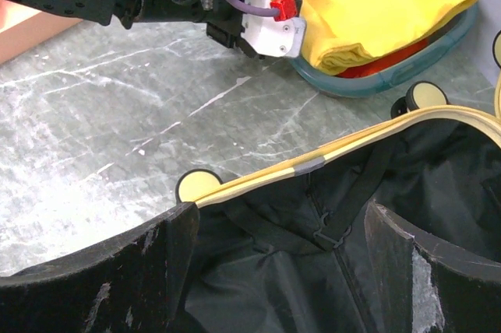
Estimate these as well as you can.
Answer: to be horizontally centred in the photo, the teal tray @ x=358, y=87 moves left.
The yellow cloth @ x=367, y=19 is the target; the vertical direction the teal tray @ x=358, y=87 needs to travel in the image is up.
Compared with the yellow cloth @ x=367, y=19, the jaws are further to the left in the image.
